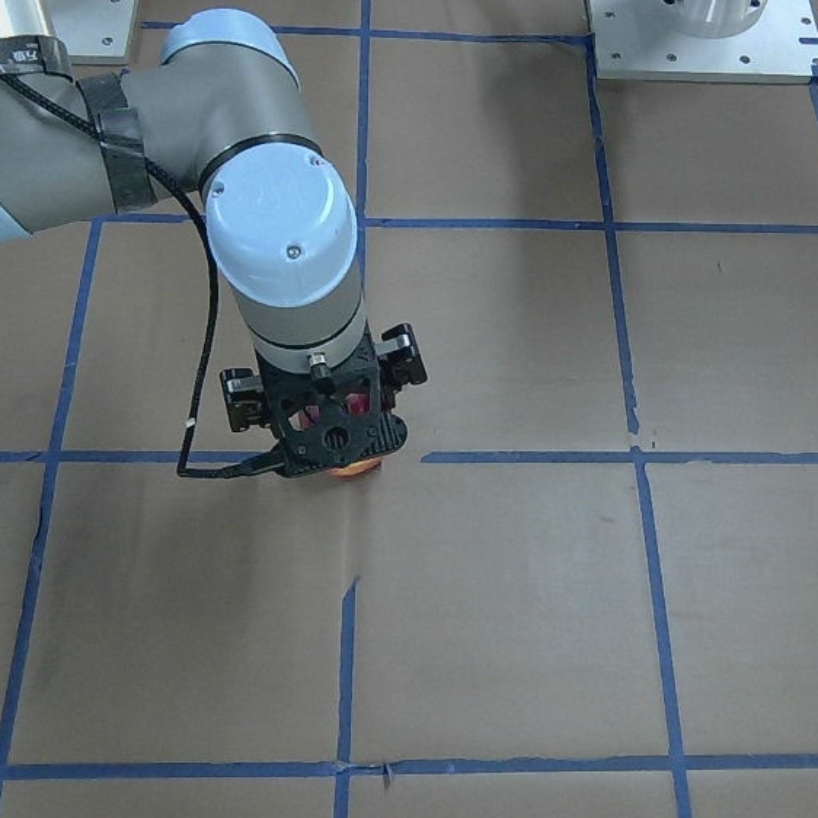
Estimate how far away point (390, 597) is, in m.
0.80
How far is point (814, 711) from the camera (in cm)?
77.0
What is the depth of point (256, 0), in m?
1.11
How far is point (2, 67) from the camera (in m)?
0.54
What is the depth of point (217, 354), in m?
0.90
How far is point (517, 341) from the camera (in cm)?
91.1
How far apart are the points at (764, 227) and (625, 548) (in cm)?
36.0
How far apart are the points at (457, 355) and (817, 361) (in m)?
0.33
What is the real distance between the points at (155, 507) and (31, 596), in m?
0.11
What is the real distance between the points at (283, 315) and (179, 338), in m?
0.38
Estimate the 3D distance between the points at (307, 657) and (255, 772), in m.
0.09
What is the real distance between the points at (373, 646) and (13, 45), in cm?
49.5
